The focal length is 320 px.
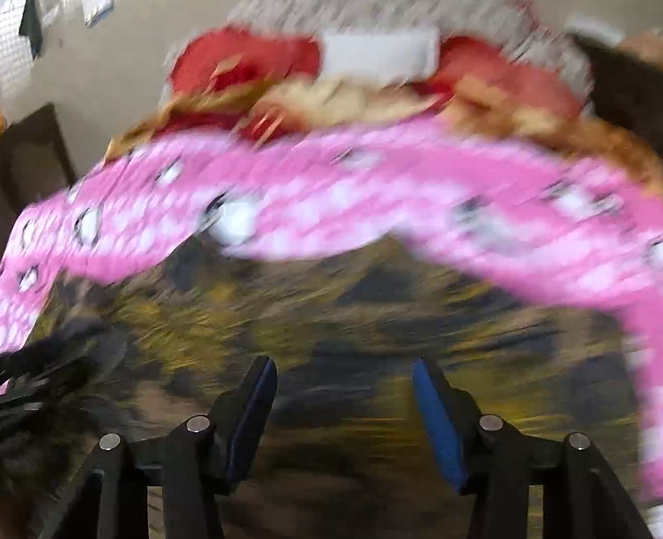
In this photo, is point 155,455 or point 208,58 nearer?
point 155,455

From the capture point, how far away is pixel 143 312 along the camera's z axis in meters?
0.195

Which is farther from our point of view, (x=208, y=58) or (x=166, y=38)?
(x=166, y=38)

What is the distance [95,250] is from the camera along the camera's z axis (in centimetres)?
25.3

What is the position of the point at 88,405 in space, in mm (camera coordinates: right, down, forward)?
(-160, 86, 145)

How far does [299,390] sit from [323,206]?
124 millimetres

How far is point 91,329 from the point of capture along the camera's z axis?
18.5 centimetres

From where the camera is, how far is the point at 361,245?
0.196m

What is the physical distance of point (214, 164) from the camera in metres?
0.276

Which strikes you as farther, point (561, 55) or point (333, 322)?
point (561, 55)

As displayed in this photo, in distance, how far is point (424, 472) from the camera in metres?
0.112

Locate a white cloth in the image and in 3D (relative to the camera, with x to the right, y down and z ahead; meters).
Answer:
[379, 53], at (0.107, -0.516, 0.618)

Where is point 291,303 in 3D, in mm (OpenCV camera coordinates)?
(-24, 20, 185)

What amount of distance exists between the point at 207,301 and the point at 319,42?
0.704 meters

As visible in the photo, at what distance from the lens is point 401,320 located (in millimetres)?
165

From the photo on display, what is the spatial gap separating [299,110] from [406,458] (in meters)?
0.316

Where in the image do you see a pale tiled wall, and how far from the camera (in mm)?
(167,40), 885 mm

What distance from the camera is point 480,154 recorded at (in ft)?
0.812

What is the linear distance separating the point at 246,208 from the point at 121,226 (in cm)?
14.0
